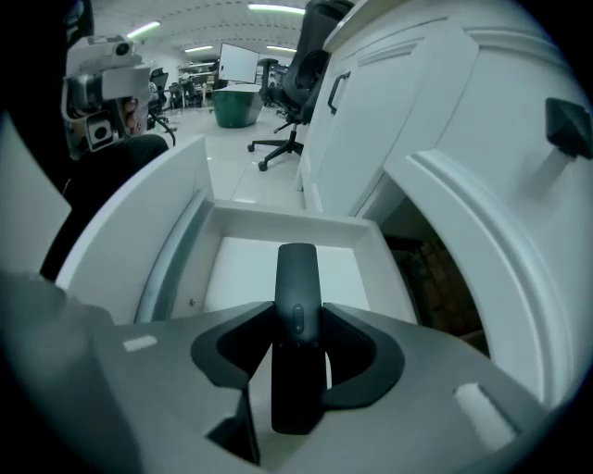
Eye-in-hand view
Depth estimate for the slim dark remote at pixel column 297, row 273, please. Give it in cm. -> ~10.9 cm
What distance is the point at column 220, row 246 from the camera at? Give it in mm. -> ~179 mm
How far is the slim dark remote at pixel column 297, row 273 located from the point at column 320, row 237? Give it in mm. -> ~104 mm
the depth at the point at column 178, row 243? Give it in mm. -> ~90 mm
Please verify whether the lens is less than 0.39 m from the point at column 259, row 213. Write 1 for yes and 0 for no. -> 1
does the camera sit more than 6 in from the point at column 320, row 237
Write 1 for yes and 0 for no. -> 1
